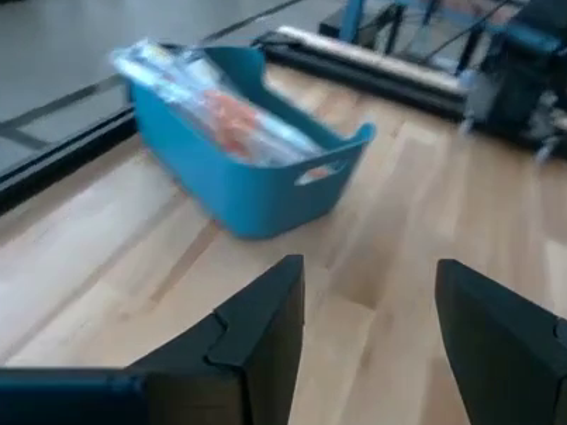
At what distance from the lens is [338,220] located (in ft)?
1.31

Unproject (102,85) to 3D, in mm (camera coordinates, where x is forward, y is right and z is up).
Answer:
(2383, -907, 643)

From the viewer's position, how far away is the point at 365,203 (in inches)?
16.79

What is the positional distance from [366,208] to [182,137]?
0.576 feet

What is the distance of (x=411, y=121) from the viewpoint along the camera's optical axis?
586mm

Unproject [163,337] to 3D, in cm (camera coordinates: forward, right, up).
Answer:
(28.7, -7.2, -7.6)

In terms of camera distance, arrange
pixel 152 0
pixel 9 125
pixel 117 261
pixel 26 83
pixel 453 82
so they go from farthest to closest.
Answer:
1. pixel 152 0
2. pixel 26 83
3. pixel 9 125
4. pixel 453 82
5. pixel 117 261

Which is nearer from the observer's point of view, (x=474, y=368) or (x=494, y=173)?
(x=474, y=368)

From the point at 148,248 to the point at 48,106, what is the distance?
209.3 cm

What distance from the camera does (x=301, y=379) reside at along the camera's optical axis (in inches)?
10.84

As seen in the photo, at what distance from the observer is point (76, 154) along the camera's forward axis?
1.321ft

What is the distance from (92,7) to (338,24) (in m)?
2.01

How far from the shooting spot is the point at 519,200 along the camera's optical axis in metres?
0.47

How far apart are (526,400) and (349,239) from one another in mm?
320

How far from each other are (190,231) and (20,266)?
0.11 metres

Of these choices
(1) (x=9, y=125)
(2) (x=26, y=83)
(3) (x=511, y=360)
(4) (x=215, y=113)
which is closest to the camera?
(3) (x=511, y=360)

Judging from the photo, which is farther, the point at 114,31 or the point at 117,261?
the point at 114,31

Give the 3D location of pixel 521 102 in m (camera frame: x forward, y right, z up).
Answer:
(0.557, 0.307, 0.143)

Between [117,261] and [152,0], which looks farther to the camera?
[152,0]

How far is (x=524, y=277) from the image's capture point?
0.37 metres

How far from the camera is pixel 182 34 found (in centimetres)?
312.9

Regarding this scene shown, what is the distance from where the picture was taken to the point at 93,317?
0.29 m

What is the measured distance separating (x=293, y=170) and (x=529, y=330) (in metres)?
0.26
